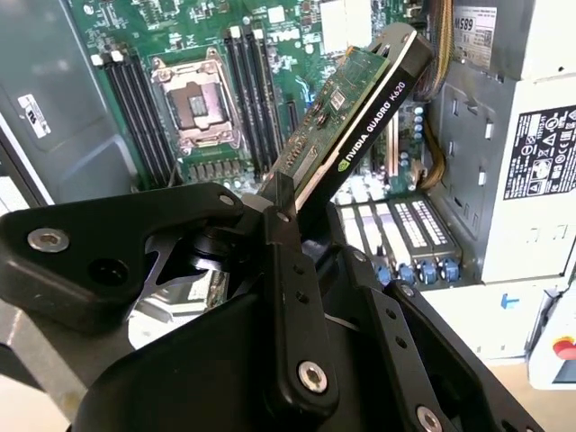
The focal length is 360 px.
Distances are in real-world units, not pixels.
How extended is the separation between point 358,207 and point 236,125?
169 millimetres

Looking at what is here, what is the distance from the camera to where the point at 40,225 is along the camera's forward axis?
2.76 inches

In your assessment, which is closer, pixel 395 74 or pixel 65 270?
pixel 65 270

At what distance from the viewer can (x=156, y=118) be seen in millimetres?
372

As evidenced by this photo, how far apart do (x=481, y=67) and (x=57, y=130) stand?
13.13 inches

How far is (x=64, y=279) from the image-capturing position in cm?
6.3

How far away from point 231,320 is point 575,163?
275 millimetres

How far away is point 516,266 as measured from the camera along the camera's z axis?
0.291 metres

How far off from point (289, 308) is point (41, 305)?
0.154ft

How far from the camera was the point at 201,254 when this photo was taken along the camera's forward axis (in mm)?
109

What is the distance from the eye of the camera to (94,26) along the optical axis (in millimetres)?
328

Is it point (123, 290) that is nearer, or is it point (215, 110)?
point (123, 290)

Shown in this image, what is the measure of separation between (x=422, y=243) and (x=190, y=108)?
10.68 inches

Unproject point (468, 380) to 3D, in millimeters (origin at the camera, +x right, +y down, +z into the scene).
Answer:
(43, 39, 83)

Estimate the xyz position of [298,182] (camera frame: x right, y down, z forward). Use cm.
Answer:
(0.5, -1.3, 14.4)

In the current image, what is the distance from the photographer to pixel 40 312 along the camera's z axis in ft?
0.209

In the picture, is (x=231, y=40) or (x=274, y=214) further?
(x=231, y=40)

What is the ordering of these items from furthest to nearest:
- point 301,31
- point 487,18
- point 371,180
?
1. point 371,180
2. point 301,31
3. point 487,18

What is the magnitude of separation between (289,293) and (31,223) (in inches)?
2.17

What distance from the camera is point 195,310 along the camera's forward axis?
13.32 inches

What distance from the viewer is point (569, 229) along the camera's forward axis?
272mm

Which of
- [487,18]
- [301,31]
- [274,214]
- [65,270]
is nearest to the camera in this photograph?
[65,270]

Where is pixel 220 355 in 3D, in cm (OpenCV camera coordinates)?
(-1.3, 2.7, 6.8)
